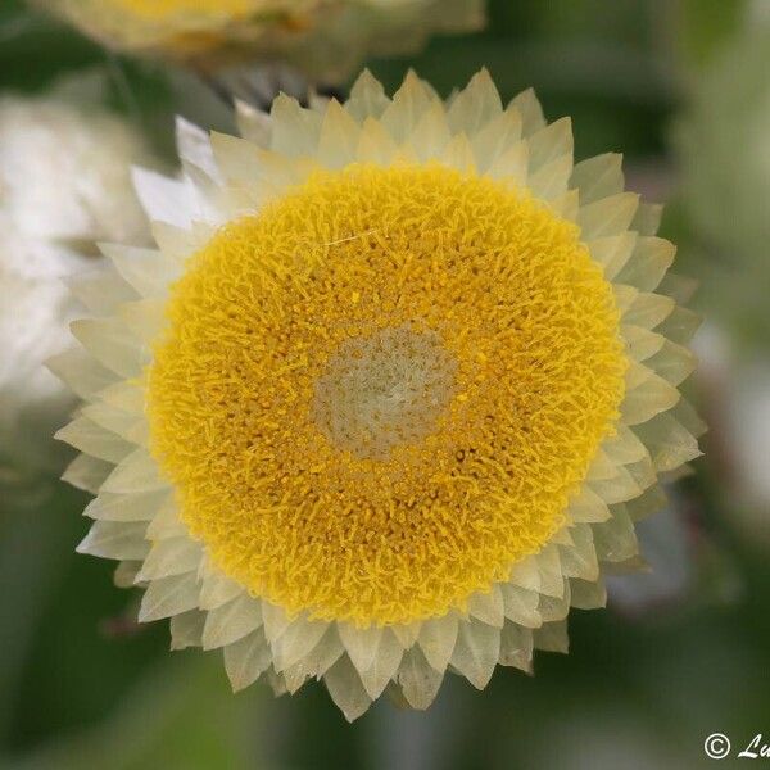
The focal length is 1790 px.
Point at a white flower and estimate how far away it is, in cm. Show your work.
Position in the image: (381, 390)
Opposite edges: (140, 616), (617, 164)
Size in the image = sqrt((617 - 140)^2 + (616 - 164)^2) = 657 px
True size ≈ 3.2 cm
Distance = focal length * true size / size in the image = 1790 * 3.2 / 657 = 8.7 cm
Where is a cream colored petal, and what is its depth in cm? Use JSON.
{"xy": [126, 506], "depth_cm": 9.2}
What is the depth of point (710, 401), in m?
0.117
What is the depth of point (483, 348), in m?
0.085
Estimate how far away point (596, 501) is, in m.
0.089
